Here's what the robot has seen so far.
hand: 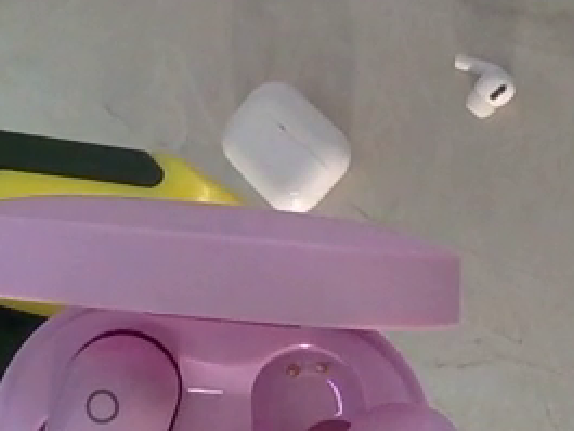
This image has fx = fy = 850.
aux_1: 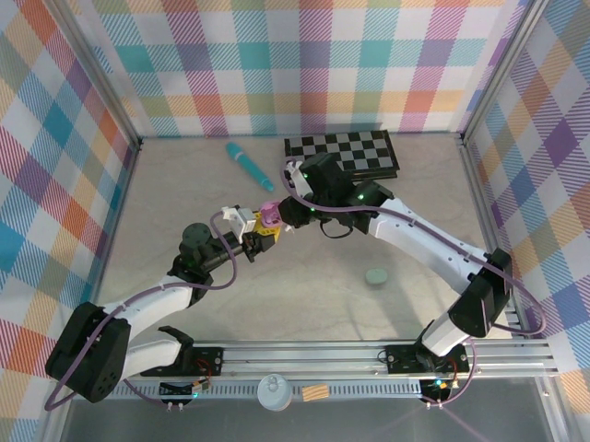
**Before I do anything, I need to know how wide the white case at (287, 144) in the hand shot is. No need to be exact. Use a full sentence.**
Width-wise, the white case at (287, 144) in the hand shot comes in at 2 in.

